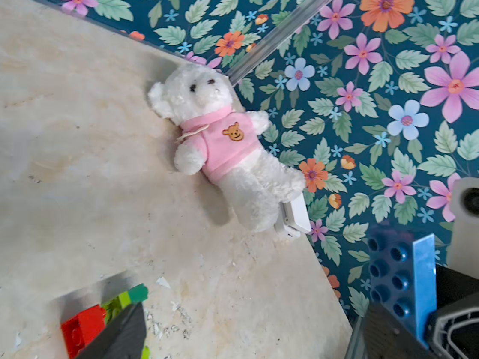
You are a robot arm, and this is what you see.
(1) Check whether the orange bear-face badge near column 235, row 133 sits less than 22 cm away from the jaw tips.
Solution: no
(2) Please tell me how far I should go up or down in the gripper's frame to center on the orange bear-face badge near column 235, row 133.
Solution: down by 10.9 cm
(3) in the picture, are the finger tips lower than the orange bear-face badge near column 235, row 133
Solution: yes
